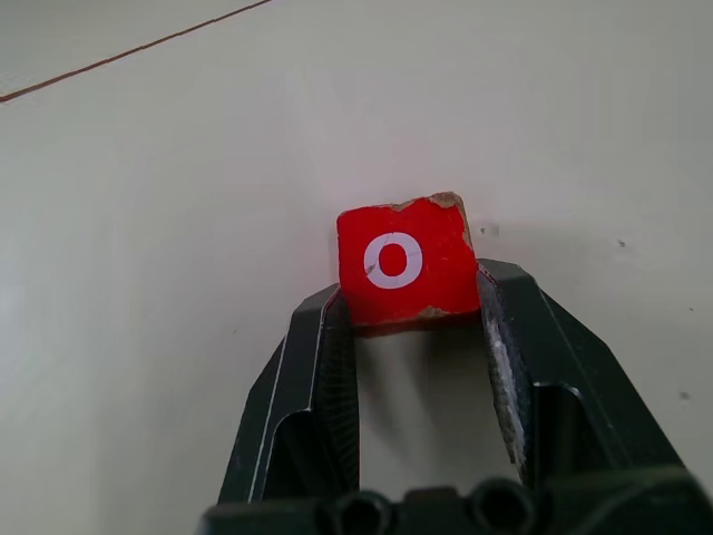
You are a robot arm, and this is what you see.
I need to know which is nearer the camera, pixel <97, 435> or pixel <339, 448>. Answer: It looks like pixel <339, 448> is nearer.
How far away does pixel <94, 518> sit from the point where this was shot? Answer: I'd say 0.100m.
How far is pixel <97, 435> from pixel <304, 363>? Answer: It's about 0.071m.
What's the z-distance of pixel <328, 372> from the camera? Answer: 0.077m from the camera.
